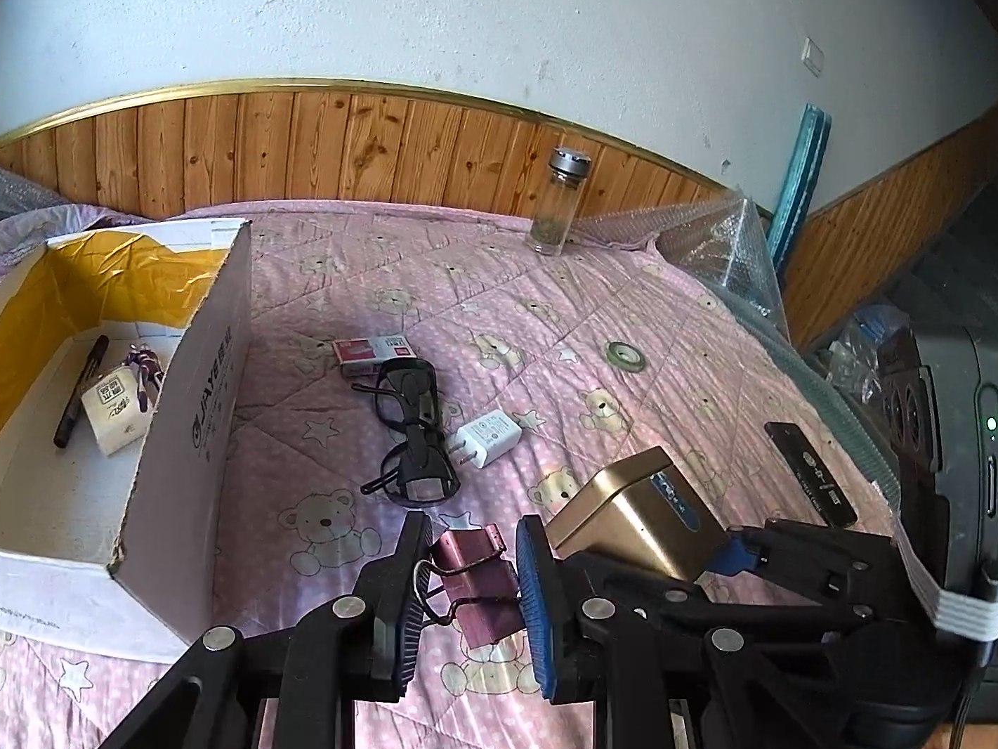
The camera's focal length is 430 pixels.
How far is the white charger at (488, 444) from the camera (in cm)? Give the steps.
Actual span ≈ 3.4 cm
Edge pixels: (471, 421), (498, 458)
Span in pixels = √((498 − 471)² + (458 − 421)²) = 46 px
Distance from the camera = focal length × actual span ÷ span in pixels = 430 × 3.4 ÷ 46 = 31.8 cm
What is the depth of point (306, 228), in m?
0.577
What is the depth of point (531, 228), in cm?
70.4
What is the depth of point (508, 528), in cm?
29.0
